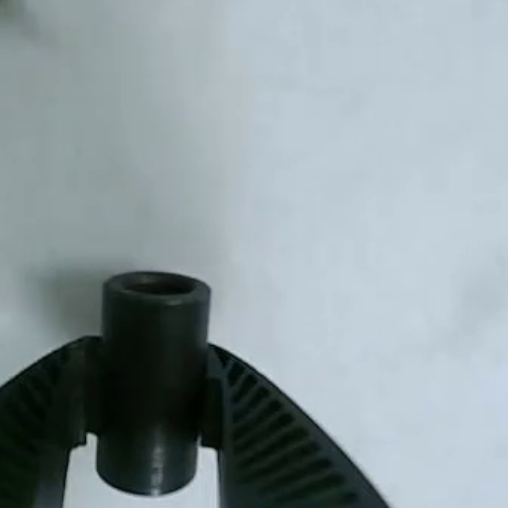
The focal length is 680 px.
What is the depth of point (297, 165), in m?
0.123
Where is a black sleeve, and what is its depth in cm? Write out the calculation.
Location: (159, 321)
Opposite edges: (134, 493), (161, 272)
Size in pixels = sqrt((161 - 134)^2 + (493 - 272)^2) = 223 px
Actual size ≈ 4.1 cm
Distance = focal length * actual size / size in pixels = 680 * 4.1 / 223 = 12.5 cm
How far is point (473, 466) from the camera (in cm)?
14.2
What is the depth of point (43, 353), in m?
0.137
